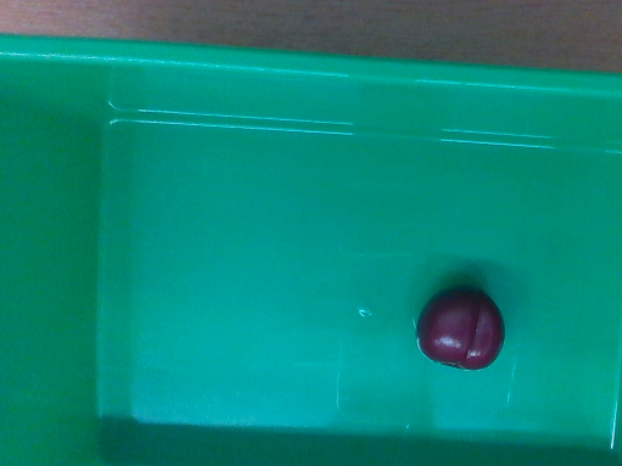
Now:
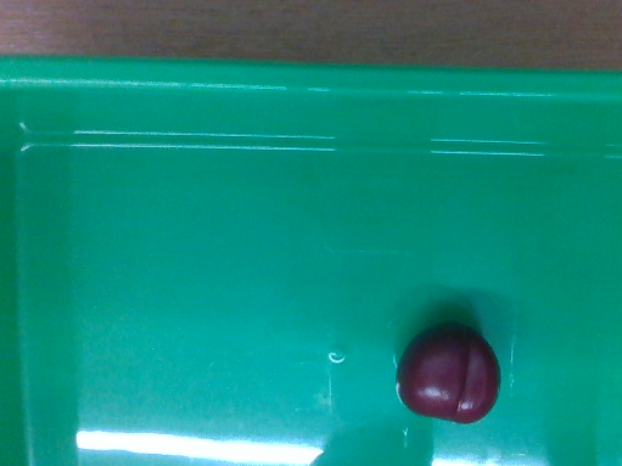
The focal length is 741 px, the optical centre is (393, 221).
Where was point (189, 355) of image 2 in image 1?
[239, 306]
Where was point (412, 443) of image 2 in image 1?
[425, 389]
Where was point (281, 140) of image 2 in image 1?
[326, 125]
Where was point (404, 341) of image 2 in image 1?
[423, 302]
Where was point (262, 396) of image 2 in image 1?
[299, 343]
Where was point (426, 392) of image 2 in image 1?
[441, 340]
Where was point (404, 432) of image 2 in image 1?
[419, 379]
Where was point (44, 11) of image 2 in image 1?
[133, 8]
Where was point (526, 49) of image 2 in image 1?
[537, 57]
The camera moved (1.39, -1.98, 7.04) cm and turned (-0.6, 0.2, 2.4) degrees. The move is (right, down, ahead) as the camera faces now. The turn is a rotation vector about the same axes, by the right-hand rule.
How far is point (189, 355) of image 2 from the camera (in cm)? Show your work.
Same point in image 1: (239, 306)
Lens distortion: small
Without the rotation = (239, 306) rotated by (0.6, -0.2, -2.4) degrees = (240, 305)
Disparity in x = 240 - 189 = 51 px
Pixels from centre = 240 - 393 = -153 px
Depth = (focal length * move right - pixels from centre * move ahead) / disparity = (741 * 1.39 - (-153) * 7.04) / 51 = (1029.99 - (-1077.12)) / 51 = 2107.11 / 51 = 41.3 cm
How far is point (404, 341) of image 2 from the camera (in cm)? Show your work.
Same point in image 1: (423, 302)
Lens distortion: small
Without the rotation = (423, 302) rotated by (0.6, -0.2, -2.4) degrees = (424, 293)
Disparity in y = 293 - 341 = -48 px
Pixels from centre = 293 - 221 = 72 px
Depth = (focal length * move down - pixels from centre * move ahead) / disparity = (741 * (-1.98) - 72 * 7.04) / (-48) = (-1467.18 - 506.88) / (-48) = -1974.06 / (-48) = 41.1 cm
